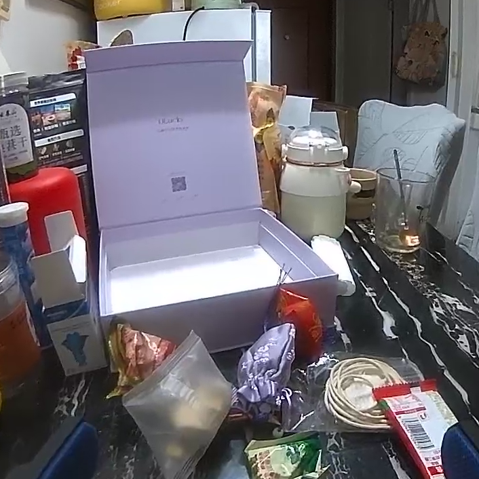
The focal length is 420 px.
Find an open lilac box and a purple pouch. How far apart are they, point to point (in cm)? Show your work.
Open lilac box: at (193, 262), depth: about 53.5 cm
Purple pouch: at (268, 371), depth: about 27.9 cm
Gap across the image: about 13.6 cm
Depth gap = 53.5 - 27.9 = 25.6 cm
Straight-line distance = sqrt(gap across the image^2 + depth gap^2) = sqrt(13.6^2 + 25.6^2) = 29.0 cm
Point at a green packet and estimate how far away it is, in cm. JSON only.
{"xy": [285, 476], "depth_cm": 24.1}
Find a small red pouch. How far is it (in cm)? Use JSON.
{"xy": [298, 313], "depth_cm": 32.1}
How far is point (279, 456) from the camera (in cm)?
25.3
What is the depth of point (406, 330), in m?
0.41
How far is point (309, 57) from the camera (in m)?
3.53
